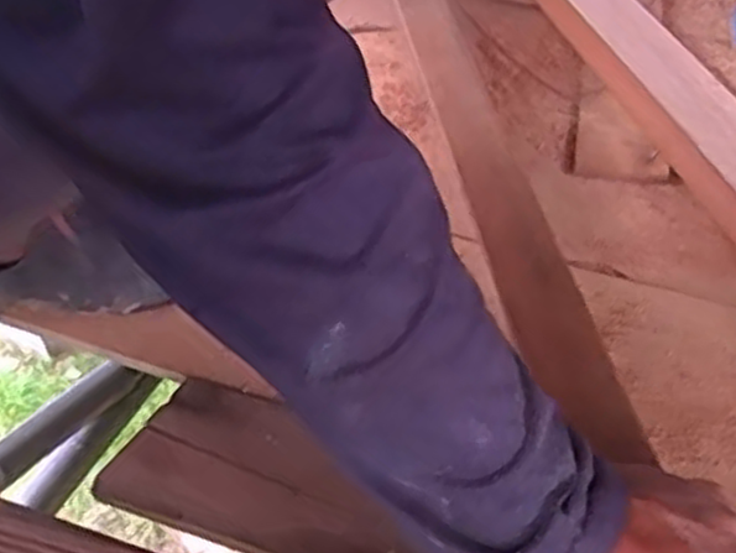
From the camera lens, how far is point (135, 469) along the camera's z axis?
0.542m

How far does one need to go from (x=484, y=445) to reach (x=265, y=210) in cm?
11.4

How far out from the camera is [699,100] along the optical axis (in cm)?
67.7

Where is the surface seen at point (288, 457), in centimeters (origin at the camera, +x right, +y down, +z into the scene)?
(-4.6, 10.9, 53.8)

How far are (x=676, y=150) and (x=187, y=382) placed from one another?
413mm

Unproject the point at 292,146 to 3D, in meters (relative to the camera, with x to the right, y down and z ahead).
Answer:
(-0.022, -0.040, 0.271)

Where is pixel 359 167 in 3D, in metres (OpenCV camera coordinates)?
(-0.002, -0.035, 0.284)

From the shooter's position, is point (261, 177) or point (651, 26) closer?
point (261, 177)

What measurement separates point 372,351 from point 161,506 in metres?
0.282

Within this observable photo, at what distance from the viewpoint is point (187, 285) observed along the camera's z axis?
29.2cm

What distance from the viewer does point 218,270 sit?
0.933 feet

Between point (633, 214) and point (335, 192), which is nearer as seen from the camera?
point (335, 192)

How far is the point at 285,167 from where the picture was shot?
10.72 inches

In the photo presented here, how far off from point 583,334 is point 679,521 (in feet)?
0.452

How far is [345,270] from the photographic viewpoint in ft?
0.946

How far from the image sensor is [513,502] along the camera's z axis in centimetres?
31.1

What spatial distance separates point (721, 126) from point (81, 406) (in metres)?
0.955

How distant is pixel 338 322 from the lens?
29.2 cm

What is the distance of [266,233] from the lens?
0.280 metres

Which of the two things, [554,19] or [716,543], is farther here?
[554,19]

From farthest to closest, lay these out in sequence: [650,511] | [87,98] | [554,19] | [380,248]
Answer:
[554,19]
[650,511]
[380,248]
[87,98]

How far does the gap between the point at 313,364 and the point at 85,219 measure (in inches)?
13.86

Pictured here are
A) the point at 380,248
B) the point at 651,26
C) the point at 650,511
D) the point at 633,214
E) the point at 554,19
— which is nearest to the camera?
the point at 380,248
